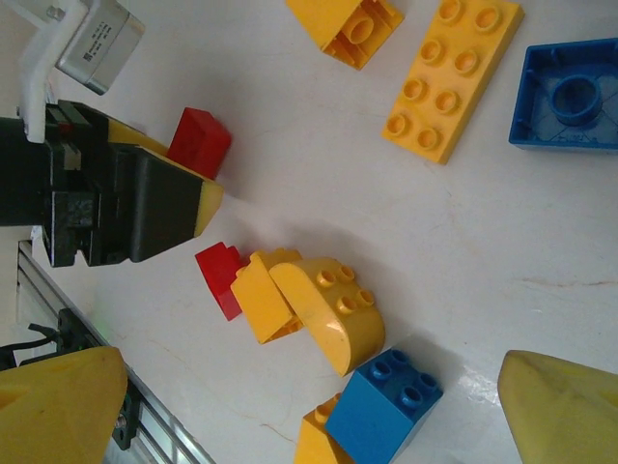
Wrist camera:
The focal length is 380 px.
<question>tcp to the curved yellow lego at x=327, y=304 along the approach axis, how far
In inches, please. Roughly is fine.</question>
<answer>That'd be 3in.</answer>
